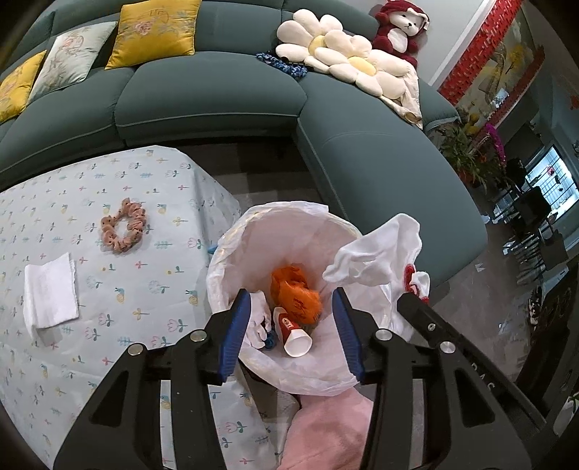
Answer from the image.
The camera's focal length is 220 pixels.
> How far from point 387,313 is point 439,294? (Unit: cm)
100.5 centimeters.
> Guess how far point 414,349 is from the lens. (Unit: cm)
6.9 centimeters.
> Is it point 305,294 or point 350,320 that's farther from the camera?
Point 305,294.
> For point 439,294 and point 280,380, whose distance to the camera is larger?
Point 439,294.
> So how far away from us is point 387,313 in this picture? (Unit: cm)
28.2 centimeters.
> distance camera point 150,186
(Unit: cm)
29.2 centimeters.
